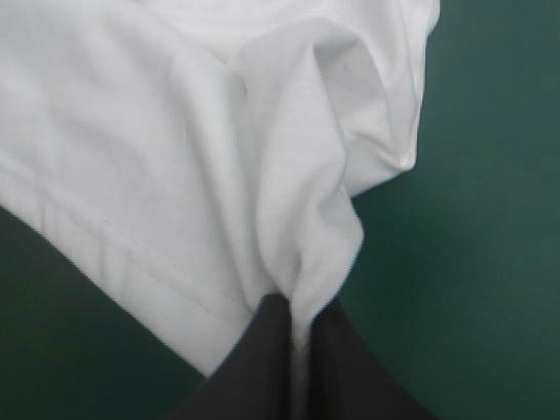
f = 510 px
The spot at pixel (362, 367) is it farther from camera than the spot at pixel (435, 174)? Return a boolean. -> false
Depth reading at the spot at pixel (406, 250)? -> 20.2 centimeters
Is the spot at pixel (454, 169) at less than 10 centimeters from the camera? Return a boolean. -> false
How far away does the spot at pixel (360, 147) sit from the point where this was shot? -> 18.6 centimeters
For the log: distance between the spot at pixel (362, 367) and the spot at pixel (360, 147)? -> 11.3 centimeters
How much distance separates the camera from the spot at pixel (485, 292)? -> 19.8 centimeters
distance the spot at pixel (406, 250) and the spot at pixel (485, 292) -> 3.4 centimeters
